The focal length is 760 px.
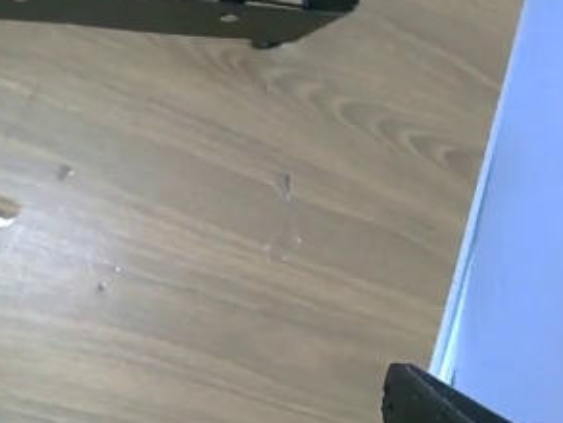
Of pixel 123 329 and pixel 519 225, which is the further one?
pixel 519 225

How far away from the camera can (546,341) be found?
46.6cm

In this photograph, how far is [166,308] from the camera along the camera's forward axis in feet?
1.259

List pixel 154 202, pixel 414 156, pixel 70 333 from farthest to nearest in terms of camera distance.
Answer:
1. pixel 414 156
2. pixel 154 202
3. pixel 70 333

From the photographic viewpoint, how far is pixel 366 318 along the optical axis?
443mm

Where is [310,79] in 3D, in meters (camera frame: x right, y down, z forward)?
(0.015, -0.073, 0.436)

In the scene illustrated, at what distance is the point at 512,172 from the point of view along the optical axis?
1.701 feet

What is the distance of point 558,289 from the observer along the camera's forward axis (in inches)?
18.62

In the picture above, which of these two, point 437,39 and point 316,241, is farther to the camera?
point 437,39

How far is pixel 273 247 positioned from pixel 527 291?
0.586 feet

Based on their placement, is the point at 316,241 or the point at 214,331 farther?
the point at 316,241

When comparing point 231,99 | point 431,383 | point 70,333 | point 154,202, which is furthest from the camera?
point 231,99

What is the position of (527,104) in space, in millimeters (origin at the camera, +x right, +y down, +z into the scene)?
(160, -69, 524)

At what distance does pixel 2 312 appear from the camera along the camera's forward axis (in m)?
0.345

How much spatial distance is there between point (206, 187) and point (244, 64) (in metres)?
0.071

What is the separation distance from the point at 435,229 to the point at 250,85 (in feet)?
0.478

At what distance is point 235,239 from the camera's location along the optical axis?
406 mm

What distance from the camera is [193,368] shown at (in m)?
0.388

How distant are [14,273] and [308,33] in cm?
19.3

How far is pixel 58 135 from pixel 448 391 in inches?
11.13

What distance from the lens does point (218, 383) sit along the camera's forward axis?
1.296 ft

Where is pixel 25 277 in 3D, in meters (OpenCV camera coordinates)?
(-0.123, 0.032, 0.351)

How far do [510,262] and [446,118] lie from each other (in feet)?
0.351
